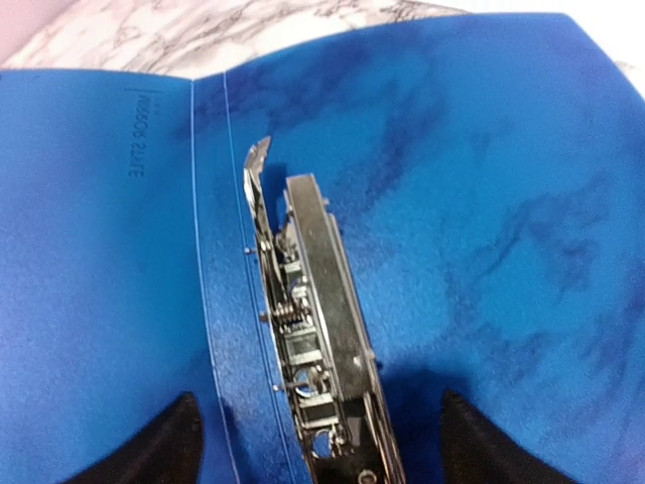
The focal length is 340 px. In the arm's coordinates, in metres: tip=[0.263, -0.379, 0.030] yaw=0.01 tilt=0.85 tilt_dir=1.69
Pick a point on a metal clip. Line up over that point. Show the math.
Metal clip: pixel (324, 350)
Where the gripper would land: (323, 412)
Offset right in the picture ≈ 0.002 m
Offset up in the picture ≈ 0.019 m
Picture right, in the arm's axes = (cos(yaw), sin(yaw)) = (cos(0.01), sin(0.01)) = (1.000, 0.010)
Picture up, in the arm's axes = (-sin(yaw), cos(yaw)) = (-0.010, 1.000)
Move = offset right × picture right + offset up × picture up = 0.002 × (1.000, 0.010) + 0.019 × (-0.010, 1.000) = (0.002, 0.019) m
New position = tip + move = (0.263, -0.379) + (0.002, 0.019) = (0.265, -0.360) m
Distance to move = √(0.002² + 0.019²) = 0.019 m
Lined up already (within 0.02 m)? 0.019 < 0.02, so yes
